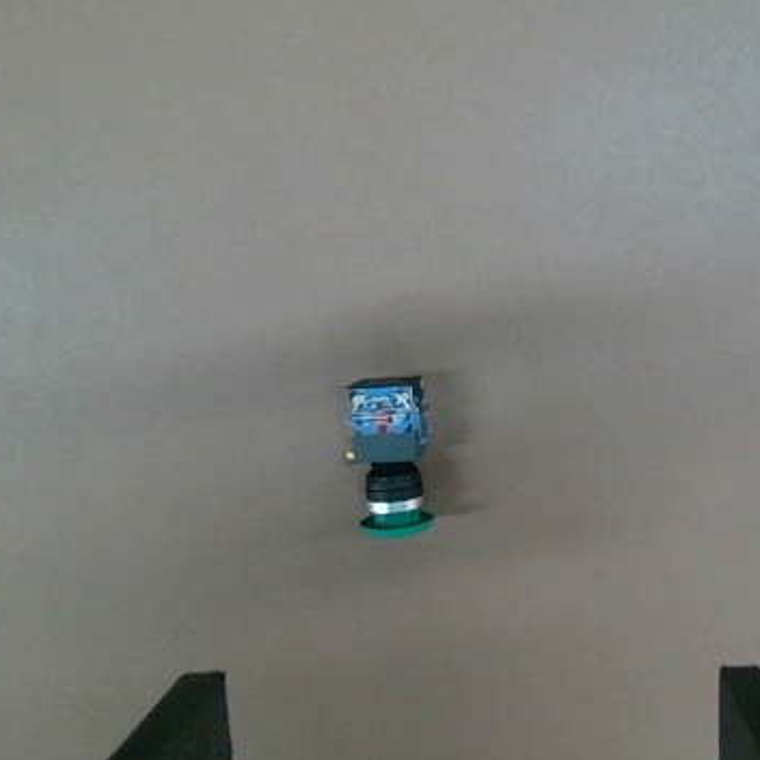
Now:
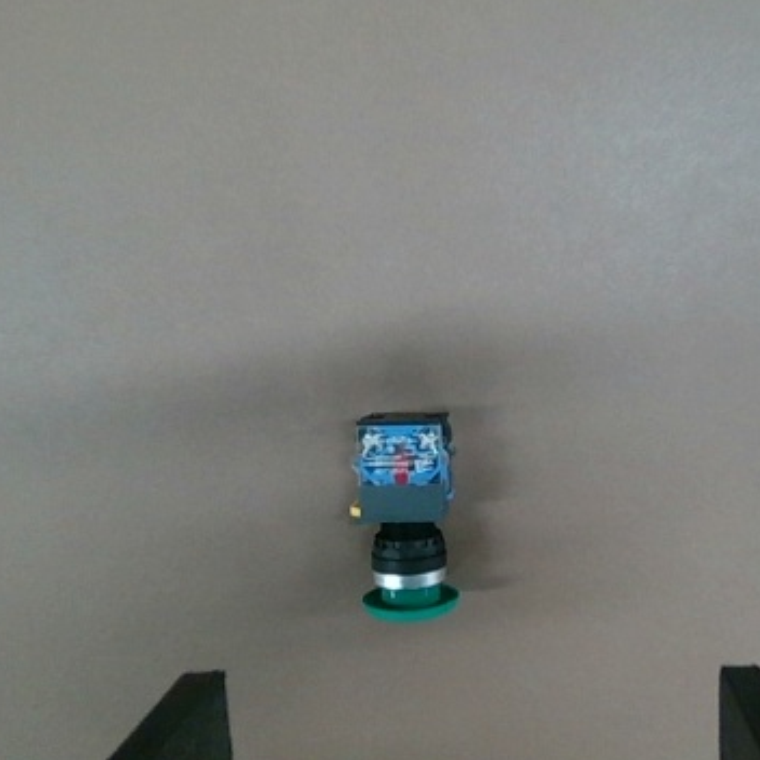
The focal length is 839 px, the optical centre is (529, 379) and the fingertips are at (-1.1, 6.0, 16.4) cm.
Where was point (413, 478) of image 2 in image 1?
[392, 428]
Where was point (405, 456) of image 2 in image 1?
[385, 411]
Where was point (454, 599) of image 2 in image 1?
[430, 520]
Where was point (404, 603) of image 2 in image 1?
[391, 524]
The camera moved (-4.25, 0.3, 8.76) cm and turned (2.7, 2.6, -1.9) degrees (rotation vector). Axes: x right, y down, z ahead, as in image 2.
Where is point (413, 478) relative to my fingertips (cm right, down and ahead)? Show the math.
Match in image 1: (392, 428)
Lens distortion: small
Corrected for the turn = (392, 428) rotated by (-2.7, -2.6, 1.9) degrees = (350, 463)
Disparity in x = 350 - 413 = -63 px
Pixels from centre = 350 - 529 = -179 px
Depth = (focal length * move right - pixels from centre * move ahead) / disparity = (839 * (-4.25) - (-179) * 8.76) / (-63) = (-3565.75 - (-1568.04)) / (-63) = -1997.71 / (-63) = 31.7 cm
Right of the camera = (x - centre x) * depth / focal length = (413 - 529) * 31.7 / 839 = -4.4 cm
Down from the camera = (y - centre y) * depth / focal length = (478 - 379) * 31.7 / 839 = 3.7 cm
Offset = (right, down, depth) - fingertips = (-4.4, 3.7, 31.7) - (-1.1, 6.0, 16.4) = (-3.3, -2.3, 15.3) cm
Between the fingers? no
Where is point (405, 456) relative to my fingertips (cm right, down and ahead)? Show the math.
Match in image 1: (385, 411)
Lens distortion: small
Corrected for the turn = (385, 411) rotated by (-2.7, -2.6, 1.9) degrees = (343, 446)
Disparity in x = 343 - 405 = -62 px
Pixels from centre = 343 - 529 = -186 px
Depth = (focal length * move right - pixels from centre * move ahead) / disparity = (839 * (-4.25) - (-186) * 8.76) / (-62) = (-3565.75 - (-1629.36)) / (-62) = -1936.39 / (-62) = 31.2 cm
Right of the camera = (x - centre x) * depth / focal length = (405 - 529) * 31.2 / 839 = -4.6 cm
Down from the camera = (y - centre y) * depth / focal length = (456 - 379) * 31.2 / 839 = 2.9 cm
Offset = (right, down, depth) - fingertips = (-4.6, 2.9, 31.2) - (-1.1, 6.0, 16.4) = (-3.5, -3.1, 14.8) cm
Between the fingers? no
